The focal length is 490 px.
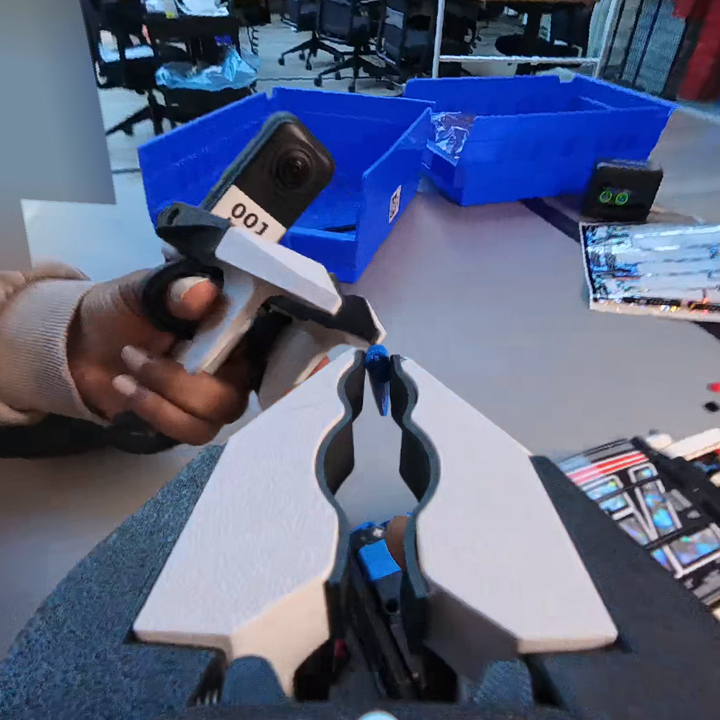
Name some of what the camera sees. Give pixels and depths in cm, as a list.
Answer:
- foil sticker sheet [683,272]: 45.8 cm

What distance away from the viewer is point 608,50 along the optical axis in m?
5.175

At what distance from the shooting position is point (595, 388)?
13.88 inches

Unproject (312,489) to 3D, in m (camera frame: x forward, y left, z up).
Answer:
(0.084, 0.008, -0.023)

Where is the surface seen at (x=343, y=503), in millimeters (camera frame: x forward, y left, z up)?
(276, 9, -84)

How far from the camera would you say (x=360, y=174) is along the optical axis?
684mm

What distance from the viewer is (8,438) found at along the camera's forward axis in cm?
30.4

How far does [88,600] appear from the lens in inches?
2.62

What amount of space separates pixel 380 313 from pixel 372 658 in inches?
11.59

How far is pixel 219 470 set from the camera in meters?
0.090

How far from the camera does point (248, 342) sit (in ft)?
0.809

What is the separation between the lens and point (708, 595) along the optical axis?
0.519 ft
